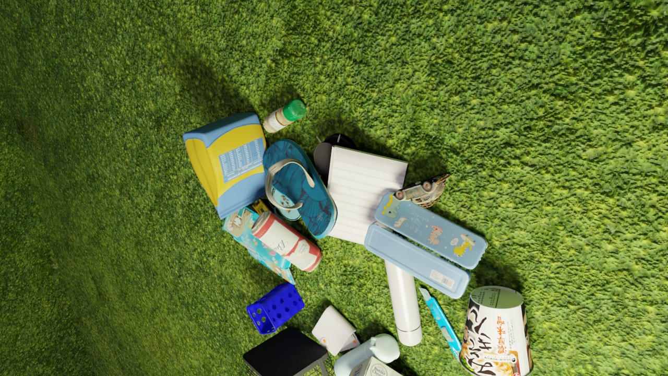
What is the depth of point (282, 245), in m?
1.069
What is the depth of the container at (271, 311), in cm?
124.9
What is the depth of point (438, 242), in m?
0.848
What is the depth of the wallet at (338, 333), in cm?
118.9
